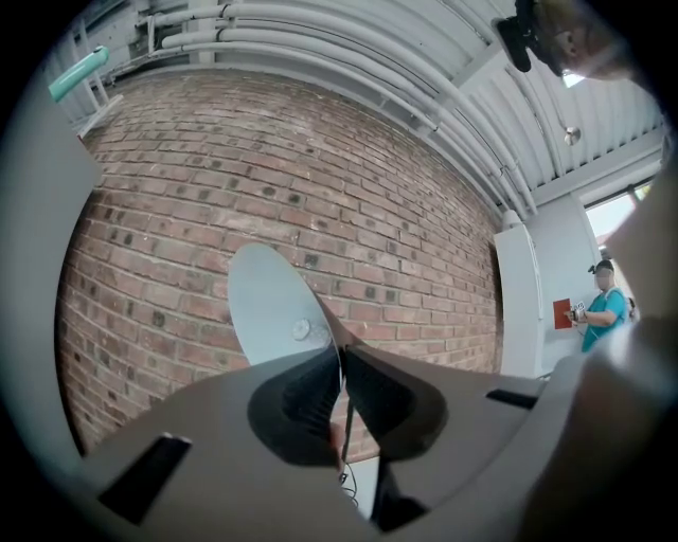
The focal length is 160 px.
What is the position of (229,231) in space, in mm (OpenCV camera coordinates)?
(-279, -98, 357)

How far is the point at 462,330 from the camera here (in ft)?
2.094

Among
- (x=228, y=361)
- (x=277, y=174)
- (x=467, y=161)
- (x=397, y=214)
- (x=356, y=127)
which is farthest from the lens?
(x=467, y=161)

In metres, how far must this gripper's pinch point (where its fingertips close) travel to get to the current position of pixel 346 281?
0.347

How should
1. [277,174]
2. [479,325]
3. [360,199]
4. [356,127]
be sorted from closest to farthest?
[277,174]
[360,199]
[356,127]
[479,325]

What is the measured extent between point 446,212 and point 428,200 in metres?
0.163

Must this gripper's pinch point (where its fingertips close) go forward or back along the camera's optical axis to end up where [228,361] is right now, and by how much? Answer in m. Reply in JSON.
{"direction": "forward", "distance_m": 0.187}

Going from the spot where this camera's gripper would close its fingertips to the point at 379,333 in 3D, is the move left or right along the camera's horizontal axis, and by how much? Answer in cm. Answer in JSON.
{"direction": "right", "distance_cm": 11.8}

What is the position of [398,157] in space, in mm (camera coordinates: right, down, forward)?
(322, -603, 722)

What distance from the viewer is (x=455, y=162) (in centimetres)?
110.5

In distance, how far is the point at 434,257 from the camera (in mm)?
643

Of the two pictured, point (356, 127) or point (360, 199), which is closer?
point (360, 199)

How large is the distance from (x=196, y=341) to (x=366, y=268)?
0.493 m

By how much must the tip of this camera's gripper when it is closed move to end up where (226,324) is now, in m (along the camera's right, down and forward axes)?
(-0.267, 0.074, 0.205)

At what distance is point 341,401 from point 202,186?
2.370 ft

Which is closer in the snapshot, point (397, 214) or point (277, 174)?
point (277, 174)

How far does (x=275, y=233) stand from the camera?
1.326 feet

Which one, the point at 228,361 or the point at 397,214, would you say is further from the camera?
the point at 397,214

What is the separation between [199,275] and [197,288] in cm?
3.1

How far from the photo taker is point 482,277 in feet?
2.716

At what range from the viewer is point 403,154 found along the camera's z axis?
2.462 feet

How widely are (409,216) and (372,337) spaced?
50.6 centimetres

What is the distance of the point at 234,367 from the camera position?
0.299 metres

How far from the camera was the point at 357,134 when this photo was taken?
2.085 feet

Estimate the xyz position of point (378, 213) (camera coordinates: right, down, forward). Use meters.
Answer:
(0.148, -0.208, 0.561)

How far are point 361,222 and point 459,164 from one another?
56.66 inches

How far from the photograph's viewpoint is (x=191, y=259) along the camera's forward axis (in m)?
0.307
